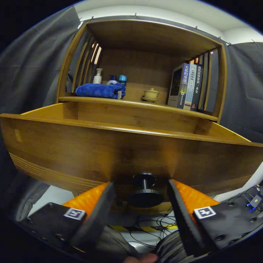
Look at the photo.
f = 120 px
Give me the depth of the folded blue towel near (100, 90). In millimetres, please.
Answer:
approximately 431 millimetres
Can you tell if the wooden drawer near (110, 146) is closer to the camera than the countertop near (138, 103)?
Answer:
yes
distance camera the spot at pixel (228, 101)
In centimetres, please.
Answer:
approximately 95.8 centimetres
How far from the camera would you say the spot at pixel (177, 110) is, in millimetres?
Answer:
approximately 348 millimetres
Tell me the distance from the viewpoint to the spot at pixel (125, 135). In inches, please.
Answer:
approximately 4.6 inches
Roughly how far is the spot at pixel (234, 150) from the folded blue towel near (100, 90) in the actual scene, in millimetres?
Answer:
approximately 459 millimetres
